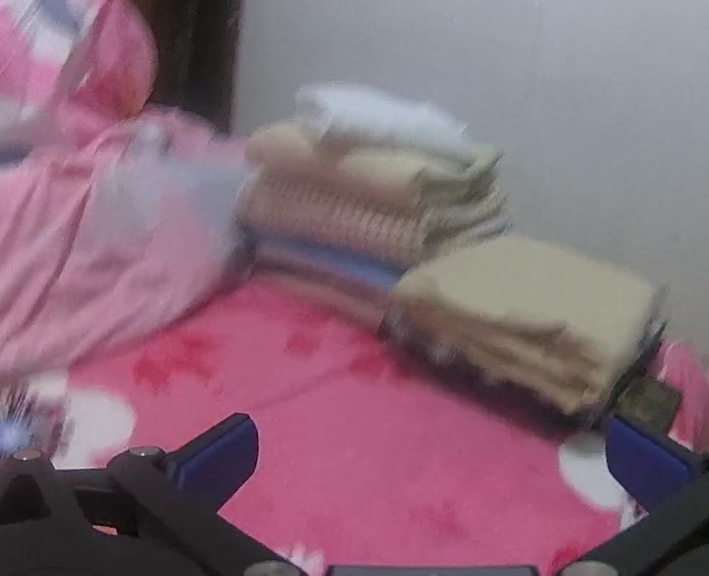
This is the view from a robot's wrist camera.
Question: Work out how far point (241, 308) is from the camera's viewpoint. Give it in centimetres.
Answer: Point (241, 308) sits about 66.5 cm away.

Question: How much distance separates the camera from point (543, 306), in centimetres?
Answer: It's 46.8 cm away.

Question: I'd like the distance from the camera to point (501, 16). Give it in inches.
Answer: Depth: 52.3 in.

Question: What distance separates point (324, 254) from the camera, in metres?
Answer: Depth: 0.634 m.

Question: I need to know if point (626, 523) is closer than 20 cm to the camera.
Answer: no

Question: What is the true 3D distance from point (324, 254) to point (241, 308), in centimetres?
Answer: Approximately 12.8 cm.

